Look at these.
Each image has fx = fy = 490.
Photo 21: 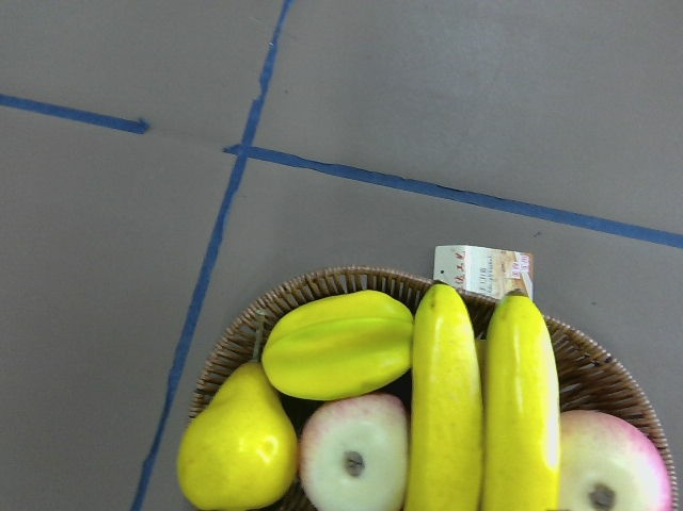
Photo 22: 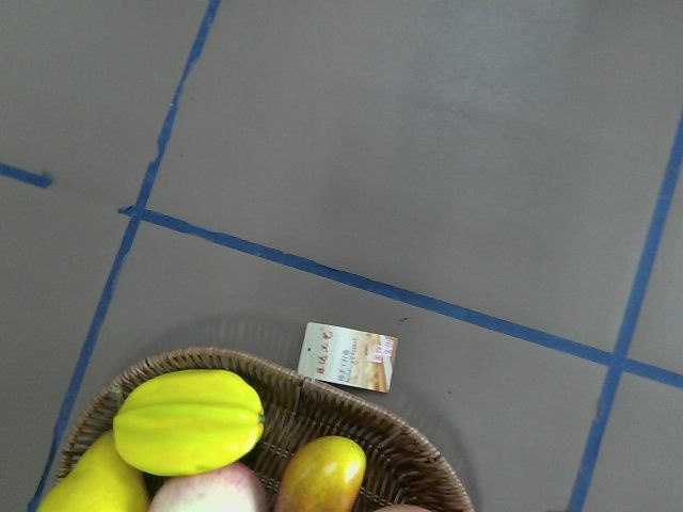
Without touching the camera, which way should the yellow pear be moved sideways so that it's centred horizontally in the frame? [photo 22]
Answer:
right
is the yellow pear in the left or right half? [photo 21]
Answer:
left
